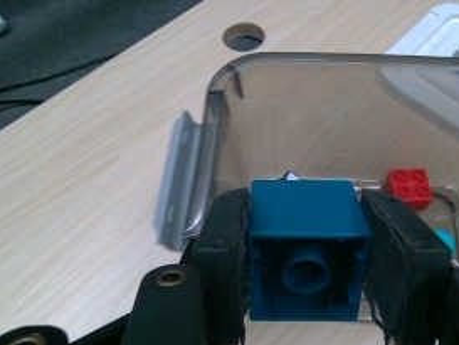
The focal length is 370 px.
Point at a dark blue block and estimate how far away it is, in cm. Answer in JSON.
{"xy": [310, 233], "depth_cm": 9.6}
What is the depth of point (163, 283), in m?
0.071
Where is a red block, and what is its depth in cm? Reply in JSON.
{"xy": [406, 185], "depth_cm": 30.9}
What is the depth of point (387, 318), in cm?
8.6
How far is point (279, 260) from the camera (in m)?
0.108
